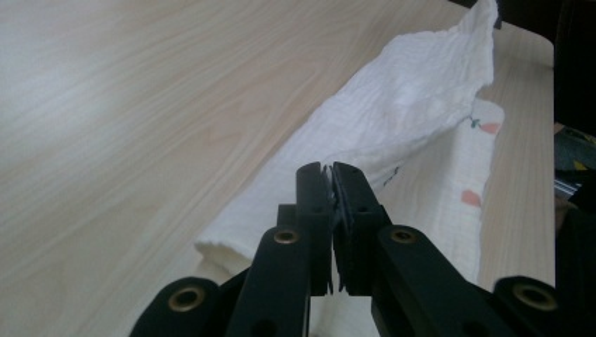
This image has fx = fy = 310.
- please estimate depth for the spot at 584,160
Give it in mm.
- I'd estimate 1283 mm.
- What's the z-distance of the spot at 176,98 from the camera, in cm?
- Roughly 25.1 cm from the viewpoint.
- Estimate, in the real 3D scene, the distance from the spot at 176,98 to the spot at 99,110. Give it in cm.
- The distance is about 5.7 cm.
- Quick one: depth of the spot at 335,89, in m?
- It's 0.292 m away.
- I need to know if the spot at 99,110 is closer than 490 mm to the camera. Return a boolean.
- true
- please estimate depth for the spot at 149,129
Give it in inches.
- That's 8.9 in.
